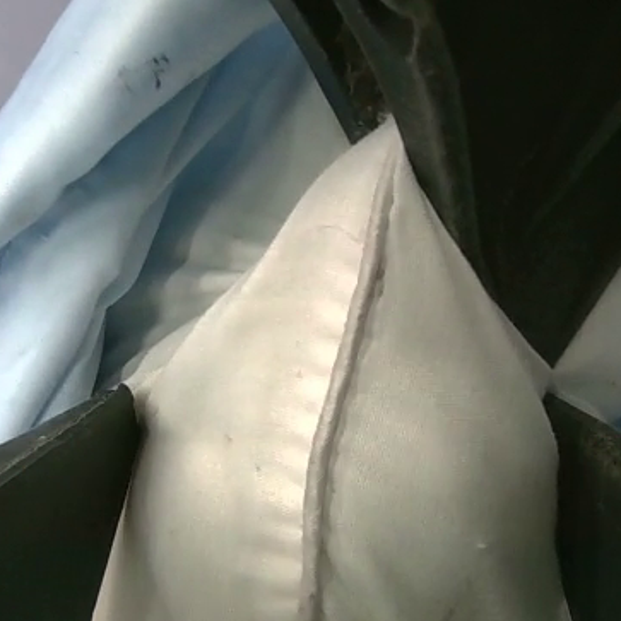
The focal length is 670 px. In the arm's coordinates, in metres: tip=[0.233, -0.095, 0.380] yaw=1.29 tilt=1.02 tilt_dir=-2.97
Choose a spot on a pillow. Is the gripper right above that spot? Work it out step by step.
Pillow: at (334, 565)
Spot straight below the gripper: (330, 414)
Error right in the picture ≈ 0.032 m
Error up in the picture ≈ -0.016 m
Picture right, in the arm's axes = (cos(yaw), sin(yaw)) = (cos(1.29), sin(1.29)) = (0.277, 0.961)
Picture up, in the arm's axes = (-sin(yaw), cos(yaw)) = (-0.961, 0.277)
Move = error right · picture right + error up · picture up = 0.032 · (0.277, 0.961) + (-0.016) · (-0.961, 0.277) = (0.024, 0.026) m
Target = tip + move = (0.233, -0.095) + (0.024, 0.026) = (0.257, -0.069) m
Length of the move = √(0.024² + 0.026²) = 0.035 m
Lined up (within 0.02 m)? 0.035 ≥ 0.02, so no
